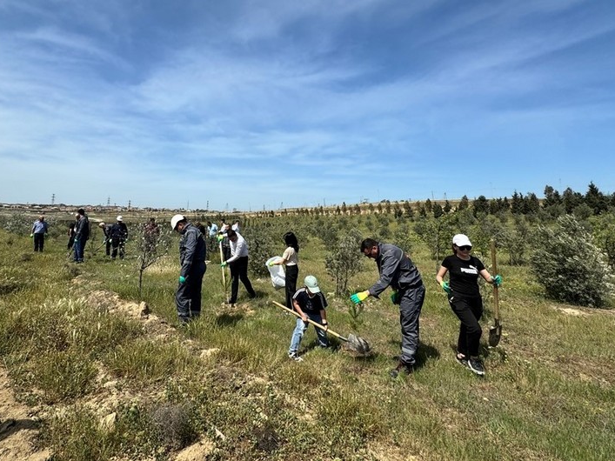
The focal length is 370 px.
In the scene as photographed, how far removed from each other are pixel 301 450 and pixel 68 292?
22.4 ft

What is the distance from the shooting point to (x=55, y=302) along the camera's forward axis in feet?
21.5

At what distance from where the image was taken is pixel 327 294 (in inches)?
450

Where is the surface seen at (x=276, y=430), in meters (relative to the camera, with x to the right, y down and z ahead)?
(-0.31, 1.96, 3.65)

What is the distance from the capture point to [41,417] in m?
3.56

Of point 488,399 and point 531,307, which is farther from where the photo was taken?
point 531,307

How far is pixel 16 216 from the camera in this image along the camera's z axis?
38949 millimetres

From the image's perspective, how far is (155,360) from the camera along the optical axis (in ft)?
15.5

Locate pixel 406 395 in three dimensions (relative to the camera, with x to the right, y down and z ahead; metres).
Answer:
(1.27, 2.13, 4.92)

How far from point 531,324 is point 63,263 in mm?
14535

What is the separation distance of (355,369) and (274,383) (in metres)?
1.61

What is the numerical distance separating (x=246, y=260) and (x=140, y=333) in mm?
3774

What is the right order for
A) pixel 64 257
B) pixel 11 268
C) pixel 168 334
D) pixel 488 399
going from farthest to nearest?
pixel 64 257 → pixel 11 268 → pixel 168 334 → pixel 488 399

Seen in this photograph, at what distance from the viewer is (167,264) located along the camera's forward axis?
15041mm

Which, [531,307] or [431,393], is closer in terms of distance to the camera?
[431,393]

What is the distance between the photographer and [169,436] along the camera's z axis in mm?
3382

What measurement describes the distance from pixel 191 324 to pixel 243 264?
3035 mm

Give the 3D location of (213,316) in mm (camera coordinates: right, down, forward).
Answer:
(-1864, 1699, 7262)

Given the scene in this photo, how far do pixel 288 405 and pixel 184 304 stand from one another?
10.7 feet

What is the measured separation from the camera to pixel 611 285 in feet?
37.6

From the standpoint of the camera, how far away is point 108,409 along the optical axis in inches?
147

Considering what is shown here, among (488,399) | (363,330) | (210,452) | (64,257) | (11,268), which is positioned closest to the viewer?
(210,452)

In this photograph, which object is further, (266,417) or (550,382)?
(550,382)
